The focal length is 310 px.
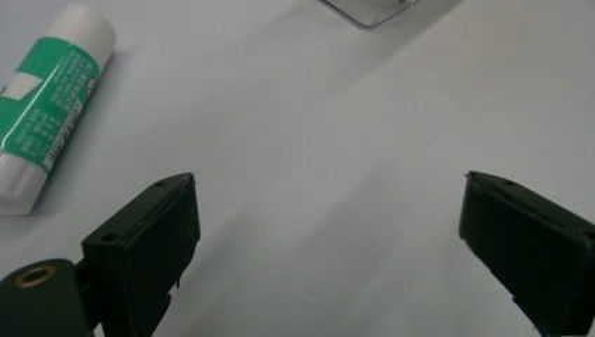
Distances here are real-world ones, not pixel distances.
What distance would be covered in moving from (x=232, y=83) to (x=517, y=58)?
18.1 centimetres

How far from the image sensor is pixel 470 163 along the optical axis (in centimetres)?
14.8

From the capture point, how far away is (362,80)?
0.559ft

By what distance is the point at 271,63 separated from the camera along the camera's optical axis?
6.71 inches

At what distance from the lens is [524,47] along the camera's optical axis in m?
0.202

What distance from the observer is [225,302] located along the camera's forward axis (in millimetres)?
108

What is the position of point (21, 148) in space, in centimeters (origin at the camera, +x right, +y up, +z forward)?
(-9.9, 0.7, 10.8)

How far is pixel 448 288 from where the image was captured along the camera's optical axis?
0.117 m

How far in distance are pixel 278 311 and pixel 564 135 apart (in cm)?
17.6

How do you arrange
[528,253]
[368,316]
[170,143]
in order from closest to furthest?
1. [528,253]
2. [368,316]
3. [170,143]

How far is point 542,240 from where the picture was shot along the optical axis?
0.062 metres

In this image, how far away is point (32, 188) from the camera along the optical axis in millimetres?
110

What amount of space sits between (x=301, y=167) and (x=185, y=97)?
0.069m

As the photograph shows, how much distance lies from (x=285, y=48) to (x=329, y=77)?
0.033 meters

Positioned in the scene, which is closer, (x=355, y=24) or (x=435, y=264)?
(x=435, y=264)

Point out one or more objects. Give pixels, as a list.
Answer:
- clear box (372, 11)

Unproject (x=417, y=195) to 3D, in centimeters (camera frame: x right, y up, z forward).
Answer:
(5.4, -1.2, 13.7)

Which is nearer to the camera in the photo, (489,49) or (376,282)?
(376,282)
